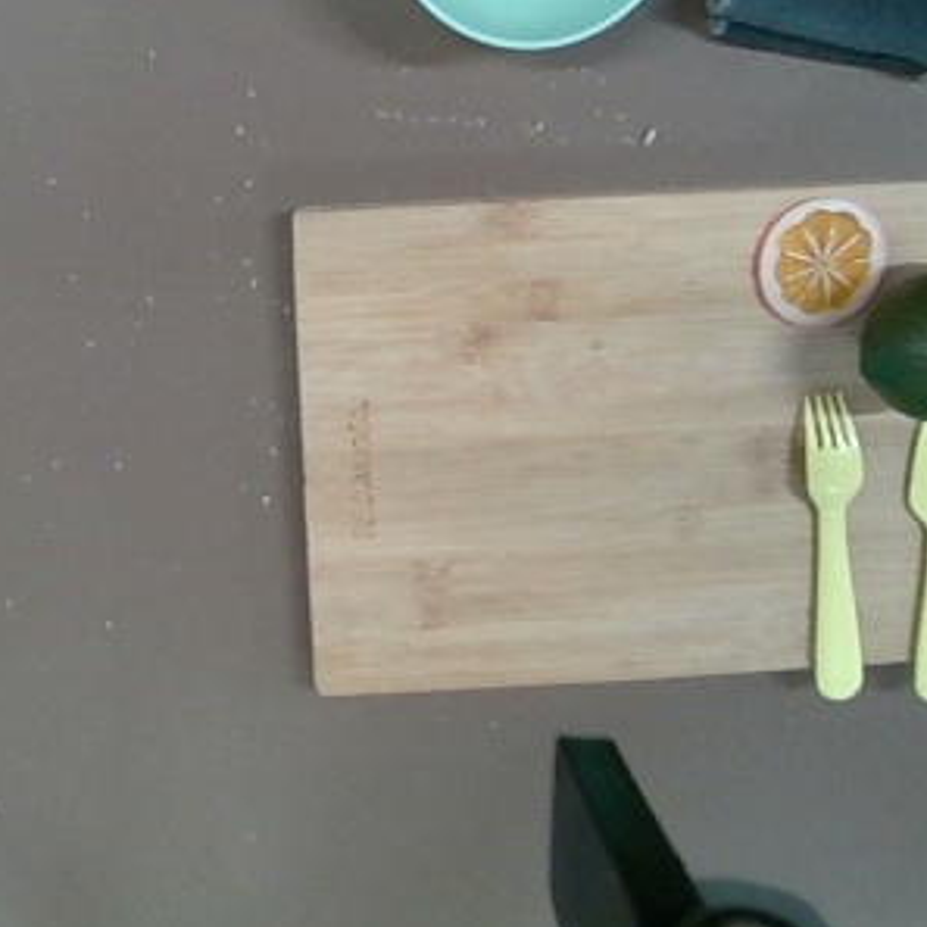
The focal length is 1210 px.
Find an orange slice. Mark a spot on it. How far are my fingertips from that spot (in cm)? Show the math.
Where the fingertips would meet: at (209, 766), depth ≈ 16.4 cm
Orange slice: at (819, 266), depth ≈ 53.3 cm
Ahead = object depth − fingertip depth = 53.3 − 16.4 = 36.9 cm
Right of the fingertips ≈ 24.6 cm
Down from the fingertips ≈ -8.6 cm
Distance = √(ahead² + right² + down²) = √(36.9² + 24.6² + (-8.6)²) = 45.2 cm
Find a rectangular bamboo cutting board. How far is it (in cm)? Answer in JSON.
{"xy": [554, 385], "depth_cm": 55.0}
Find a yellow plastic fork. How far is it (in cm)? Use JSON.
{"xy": [831, 454], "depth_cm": 54.9}
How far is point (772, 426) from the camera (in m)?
0.555
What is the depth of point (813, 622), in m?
0.581
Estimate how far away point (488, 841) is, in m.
0.625
